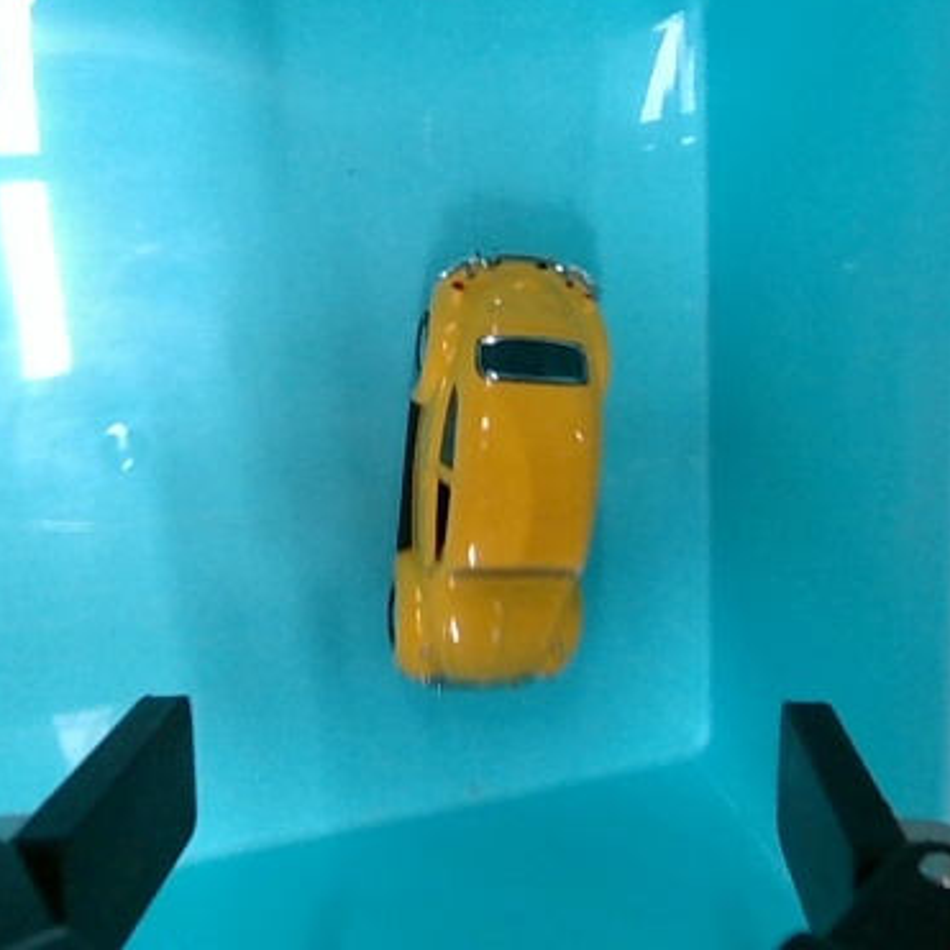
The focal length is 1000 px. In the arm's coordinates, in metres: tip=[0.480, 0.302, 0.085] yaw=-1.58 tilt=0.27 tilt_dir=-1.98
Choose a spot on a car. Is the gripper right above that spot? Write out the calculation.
Car: at (495, 503)
Where the gripper would land: (436, 565)
Error right in the picture ≈ 0.014 m
Error up in the picture ≈ 0.016 m
Picture right, in the arm's axes = (cos(yaw), sin(yaw)) = (cos(-1.58), sin(-1.58)) = (-0.009, -1.000)
Picture up, in the arm's axes = (-sin(yaw), cos(yaw)) = (1.000, -0.009)
Move = error right × picture right + error up × picture up = 0.014 × (-0.009, -1.000) + 0.016 × (1.000, -0.009) = (0.016, -0.014) m
Target = tip + move = (0.480, 0.302) + (0.016, -0.014) = (0.496, 0.288) m
Distance to move = √(0.016² + (-0.014)²) = 0.021 m
Lined up (within 0.02 m)? 0.021 ≥ 0.02, so no
